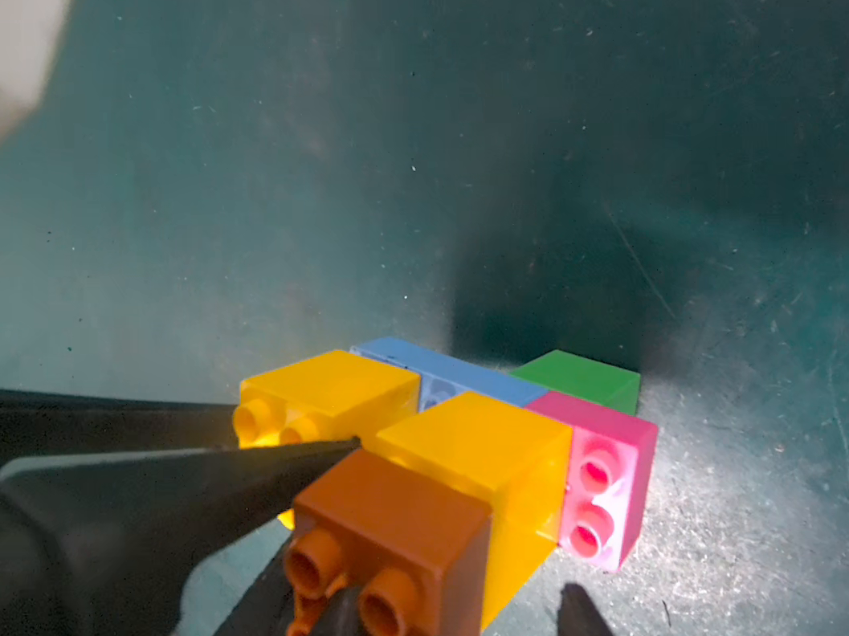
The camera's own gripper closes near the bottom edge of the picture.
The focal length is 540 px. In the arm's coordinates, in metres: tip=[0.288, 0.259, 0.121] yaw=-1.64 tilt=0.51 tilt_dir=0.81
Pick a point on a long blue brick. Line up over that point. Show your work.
Long blue brick: pixel (452, 377)
Spot straight below the gripper: (446, 623)
Error right in the image: about -0.025 m
Error up in the image: about 0.024 m
Image right, in the arm's axes = (cos(yaw), sin(yaw)) = (cos(-1.64), sin(-1.64)) = (-0.069, -0.998)
Image up, in the arm's axes = (-sin(yaw), cos(yaw)) = (0.998, -0.069)
Move = error right * image right + error up * image up = -0.025 * (-0.069, -0.998) + 0.024 * (0.998, -0.069) = (0.026, 0.023) m
Target = tip + move = (0.288, 0.259) + (0.026, 0.023) = (0.314, 0.282) m
Distance to move = sqrt(0.026^2 + 0.023^2) = 0.035 m
Lined up to begin with (within 0.02 m)? 0.035 >= 0.02, so no
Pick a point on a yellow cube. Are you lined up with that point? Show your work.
Yellow cube: pixel (495, 450)
Spot straight below the gripper: (446, 623)
Error right in the image: about 0.001 m
Error up in the image: about 0.021 m
Image right, in the arm's axes = (cos(yaw), sin(yaw)) = (cos(-1.64), sin(-1.64)) = (-0.069, -0.998)
Image up, in the arm's axes = (-sin(yaw), cos(yaw)) = (0.998, -0.069)
Move = error right * image right + error up * image up = 0.001 * (-0.069, -0.998) + 0.021 * (0.998, -0.069) = (0.021, -0.002) m
Target = tip + move = (0.288, 0.259) + (0.021, -0.002) = (0.309, 0.257) m
Distance to move = sqrt(0.021^2 + (-0.002)^2) = 0.021 m
Lined up (within 0.02 m)? 0.021 >= 0.02, so no
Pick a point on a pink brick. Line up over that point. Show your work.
Pink brick: pixel (613, 437)
Spot straight below the gripper: (446, 623)
Error right in the image: about 0.022 m
Error up in the image: about 0.019 m
Image right, in the arm's axes = (cos(yaw), sin(yaw)) = (cos(-1.64), sin(-1.64)) = (-0.069, -0.998)
Image up, in the arm's axes = (-sin(yaw), cos(yaw)) = (0.998, -0.069)
Move = error right * image right + error up * image up = 0.022 * (-0.069, -0.998) + 0.019 * (0.998, -0.069) = (0.017, -0.023) m
Target = tip + move = (0.288, 0.259) + (0.017, -0.023) = (0.305, 0.236) m
Distance to move = sqrt(0.017^2 + (-0.023)^2) = 0.029 m
Lined up to begin with (within 0.02 m)? 0.029 >= 0.02, so no
